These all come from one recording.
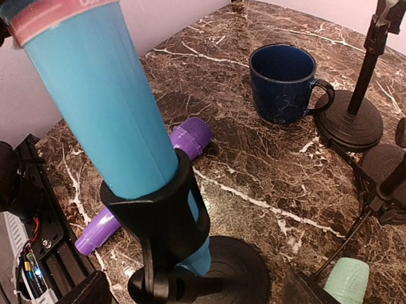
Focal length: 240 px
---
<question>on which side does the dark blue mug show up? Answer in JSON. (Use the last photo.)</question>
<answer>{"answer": "right"}</answer>
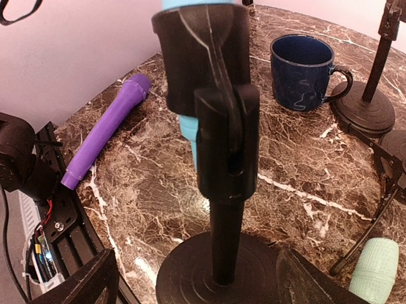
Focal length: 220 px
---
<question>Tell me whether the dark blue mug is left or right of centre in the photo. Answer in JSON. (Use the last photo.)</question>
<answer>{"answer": "right"}</answer>
